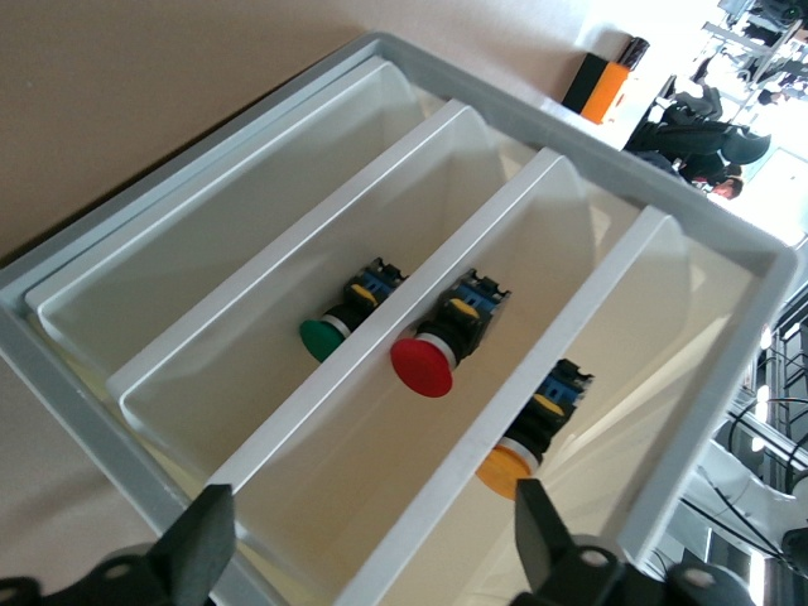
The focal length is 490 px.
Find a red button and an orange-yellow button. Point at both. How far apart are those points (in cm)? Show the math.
Red button: pixel (422, 364), depth ≈ 23.5 cm
Orange-yellow button: pixel (516, 465), depth ≈ 22.2 cm
Gap across the image ≈ 6.2 cm
Depth gap = 23.5 - 22.2 = 1.3 cm
Total distance = sqrt(gap across the image^2 + depth gap^2) = sqrt(6.2^2 + 1.3^2) = 6.3 cm
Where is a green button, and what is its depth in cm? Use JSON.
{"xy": [332, 332], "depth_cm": 25.0}
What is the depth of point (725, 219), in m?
0.24
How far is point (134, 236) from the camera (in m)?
0.25
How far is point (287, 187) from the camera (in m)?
0.29
